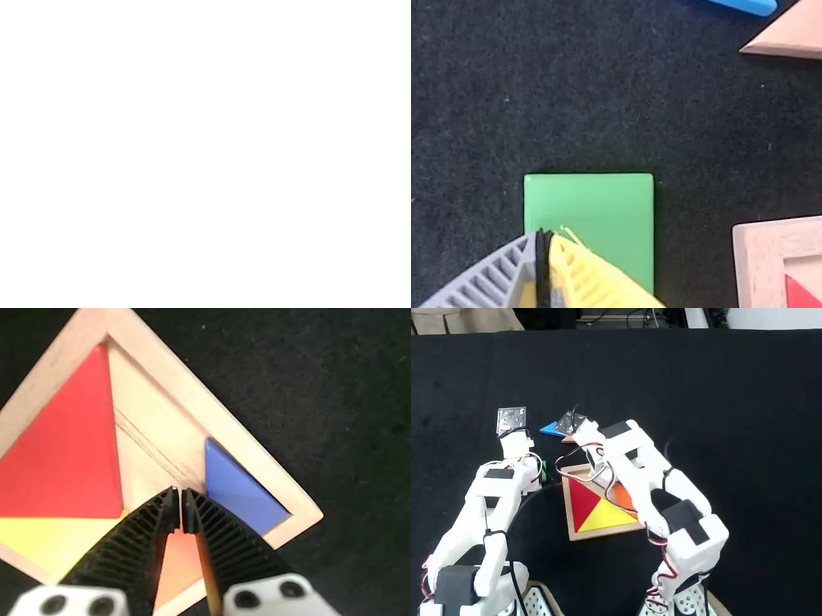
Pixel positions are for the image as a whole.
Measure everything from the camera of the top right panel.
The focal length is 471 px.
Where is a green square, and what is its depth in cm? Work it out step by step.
Location: (590, 217)
Edges: (524, 233), (654, 233)
Size in pixels = 654 - 524 = 130 px
Actual size ≈ 3.5 cm
Distance from the camera = focal length * actual size / size in pixels = 471 * 3.5 / 130 = 12.7 cm
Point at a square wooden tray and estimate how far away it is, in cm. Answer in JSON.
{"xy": [759, 283], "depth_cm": 13.1}
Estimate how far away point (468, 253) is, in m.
0.133
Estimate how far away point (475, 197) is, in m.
0.133
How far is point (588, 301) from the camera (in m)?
0.099
